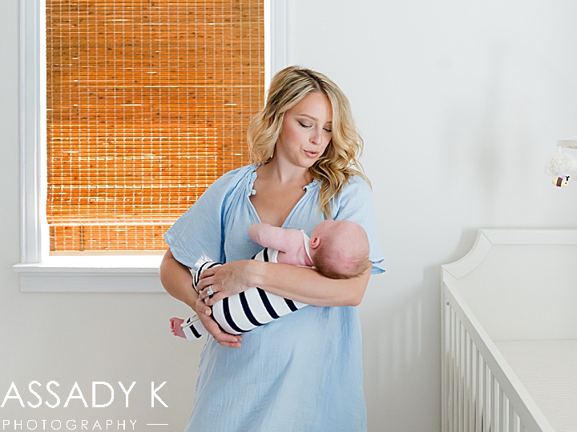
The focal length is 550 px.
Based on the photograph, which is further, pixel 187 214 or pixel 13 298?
pixel 13 298

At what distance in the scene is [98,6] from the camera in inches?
80.3

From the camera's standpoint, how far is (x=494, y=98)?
1.87 m

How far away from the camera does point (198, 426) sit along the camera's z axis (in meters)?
1.21

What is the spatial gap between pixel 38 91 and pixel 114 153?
13.2 inches

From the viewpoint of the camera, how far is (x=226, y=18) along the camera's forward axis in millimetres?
2012

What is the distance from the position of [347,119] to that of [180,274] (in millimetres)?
534

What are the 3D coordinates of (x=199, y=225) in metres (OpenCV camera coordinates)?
(-0.21, 0.02, 1.32)

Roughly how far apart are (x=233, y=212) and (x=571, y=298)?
126 centimetres

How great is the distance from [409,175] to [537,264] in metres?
0.52

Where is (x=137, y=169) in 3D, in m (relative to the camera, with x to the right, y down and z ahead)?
(-0.56, -0.17, 2.07)

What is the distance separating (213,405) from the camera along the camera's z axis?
47.7 inches

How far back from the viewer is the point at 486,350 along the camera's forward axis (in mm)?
1219

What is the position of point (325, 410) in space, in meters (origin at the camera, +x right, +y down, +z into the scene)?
(0.08, 0.44, 1.24)

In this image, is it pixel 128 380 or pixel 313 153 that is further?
pixel 128 380

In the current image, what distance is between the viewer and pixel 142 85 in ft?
6.71

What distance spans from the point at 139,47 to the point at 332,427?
151cm

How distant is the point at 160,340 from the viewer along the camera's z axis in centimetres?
202

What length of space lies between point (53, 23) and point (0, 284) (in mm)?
977

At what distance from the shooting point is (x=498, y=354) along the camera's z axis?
1.18 m
